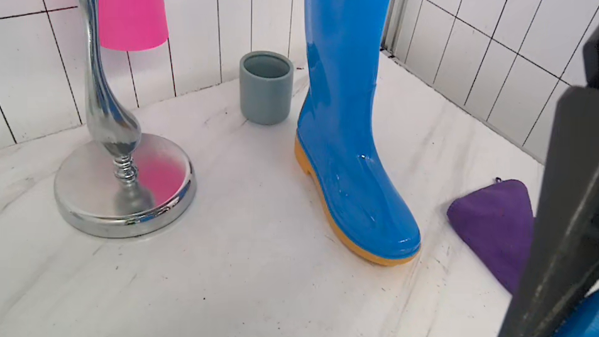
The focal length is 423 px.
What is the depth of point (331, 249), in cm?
48.0
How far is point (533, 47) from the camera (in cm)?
65.7
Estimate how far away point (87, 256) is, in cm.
42.3
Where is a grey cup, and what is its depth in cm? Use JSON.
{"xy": [265, 88], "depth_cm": 56.5}
